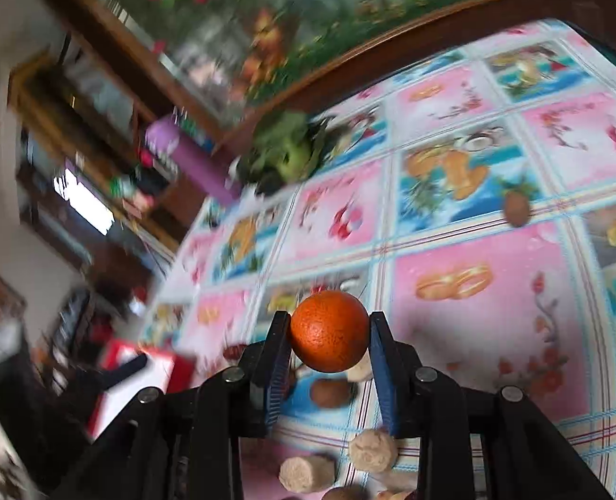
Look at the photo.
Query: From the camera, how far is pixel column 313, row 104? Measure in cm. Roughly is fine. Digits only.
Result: 115
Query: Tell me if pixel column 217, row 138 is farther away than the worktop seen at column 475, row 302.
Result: Yes.
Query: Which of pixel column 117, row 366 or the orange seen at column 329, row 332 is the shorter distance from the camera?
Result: orange seen at column 329, row 332
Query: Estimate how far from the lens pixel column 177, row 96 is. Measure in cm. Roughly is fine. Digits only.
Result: 125
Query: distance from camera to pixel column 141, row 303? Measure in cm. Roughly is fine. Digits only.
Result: 299
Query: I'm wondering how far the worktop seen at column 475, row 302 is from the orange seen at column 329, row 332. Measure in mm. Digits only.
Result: 108
